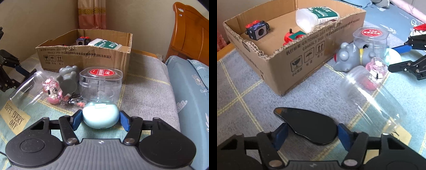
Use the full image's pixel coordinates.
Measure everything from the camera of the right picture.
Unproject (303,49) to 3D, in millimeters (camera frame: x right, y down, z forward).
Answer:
(-22, -47, 161)

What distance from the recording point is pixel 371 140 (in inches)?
3.42

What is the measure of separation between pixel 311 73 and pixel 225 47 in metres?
0.266

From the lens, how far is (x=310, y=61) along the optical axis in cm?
19.3

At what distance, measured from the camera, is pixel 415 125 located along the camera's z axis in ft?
0.550

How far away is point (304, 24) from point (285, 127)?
22.2 centimetres

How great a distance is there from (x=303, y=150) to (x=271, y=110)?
0.073 metres

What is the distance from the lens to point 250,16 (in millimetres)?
272

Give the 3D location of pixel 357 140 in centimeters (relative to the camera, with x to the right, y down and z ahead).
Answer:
(2.6, 3.9, 8.2)

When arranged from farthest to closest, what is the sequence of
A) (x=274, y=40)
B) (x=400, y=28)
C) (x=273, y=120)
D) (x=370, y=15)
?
(x=370, y=15)
(x=400, y=28)
(x=274, y=40)
(x=273, y=120)

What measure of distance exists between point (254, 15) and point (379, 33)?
0.319 meters

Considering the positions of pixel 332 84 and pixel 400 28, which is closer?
pixel 332 84

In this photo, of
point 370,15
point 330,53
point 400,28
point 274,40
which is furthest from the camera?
point 370,15

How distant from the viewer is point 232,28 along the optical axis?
0.245 meters

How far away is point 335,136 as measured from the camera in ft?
0.461

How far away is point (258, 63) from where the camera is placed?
0.498 ft

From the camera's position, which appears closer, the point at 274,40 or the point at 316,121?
the point at 316,121

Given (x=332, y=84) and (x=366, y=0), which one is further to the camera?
(x=366, y=0)

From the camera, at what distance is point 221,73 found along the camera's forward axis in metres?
0.206

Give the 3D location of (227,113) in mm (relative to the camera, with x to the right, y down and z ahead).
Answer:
(-146, 43, 156)

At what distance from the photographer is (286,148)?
0.460 feet

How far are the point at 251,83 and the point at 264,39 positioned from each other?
115mm

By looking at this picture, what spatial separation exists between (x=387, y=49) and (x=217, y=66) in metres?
0.385
